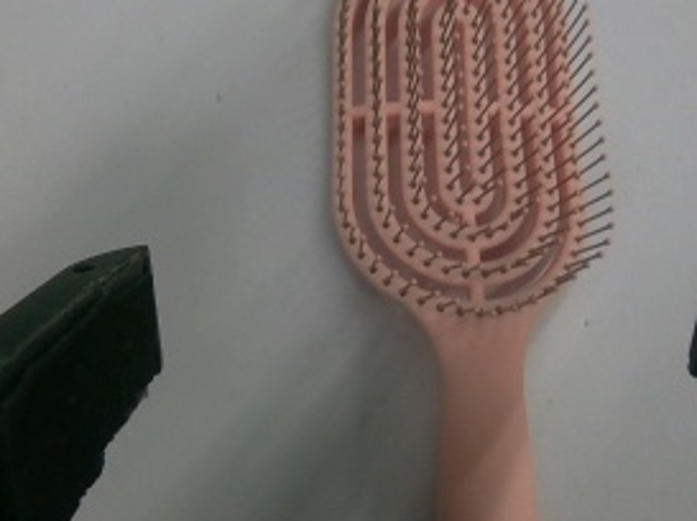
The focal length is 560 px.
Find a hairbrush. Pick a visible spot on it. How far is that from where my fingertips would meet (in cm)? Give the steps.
Where the fingertips would meet: pixel (422, 266), depth ≈ 11.4 cm
Hairbrush: pixel (468, 180), depth ≈ 15.4 cm
Forward = object depth − fingertip depth = 15.4 − 11.4 = 4.0 cm
Right of the fingertips ≈ 1.6 cm
Down from the fingertips ≈ -2.1 cm
Distance = √(forward² + right² + down²) = √(4.0² + 1.6² + (-2.1)²) = 4.8 cm
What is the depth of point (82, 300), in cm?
7.1
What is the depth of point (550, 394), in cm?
15.8
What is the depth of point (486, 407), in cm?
14.4
